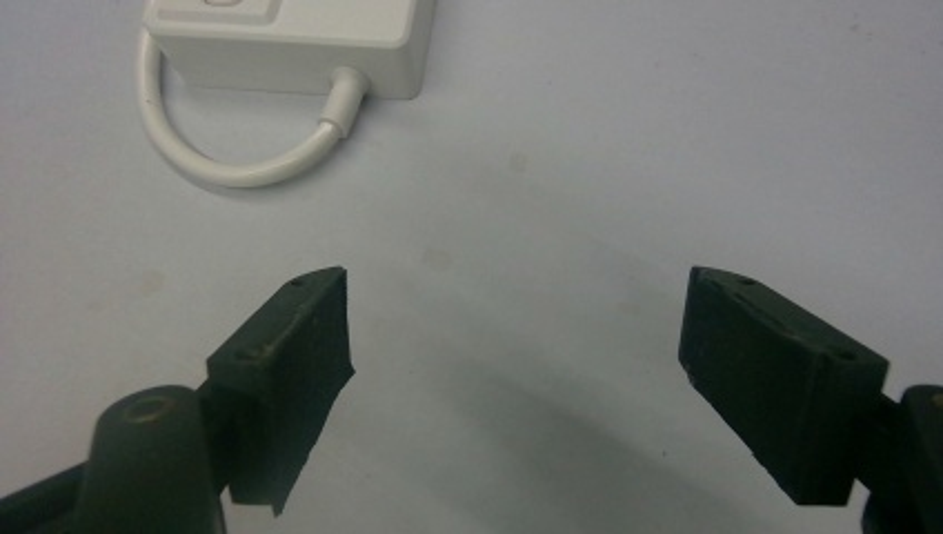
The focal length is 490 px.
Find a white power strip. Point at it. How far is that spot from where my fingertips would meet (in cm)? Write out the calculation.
Where the fingertips would meet: pixel (508, 294), depth ≈ 11.2 cm
White power strip: pixel (341, 50), depth ≈ 15.2 cm
Forward = object depth - fingertip depth = 15.2 - 11.2 = 4.0 cm
Right of the fingertips ≈ -5.0 cm
Down from the fingertips ≈ -7.5 cm
Straight-line distance = sqrt(forward^2 + right^2 + down^2) = sqrt(4.0^2 + (-5.0)^2 + (-7.5)^2) = 9.9 cm
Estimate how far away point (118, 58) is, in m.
0.18
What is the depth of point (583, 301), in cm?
14.4
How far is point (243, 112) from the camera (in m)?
0.17
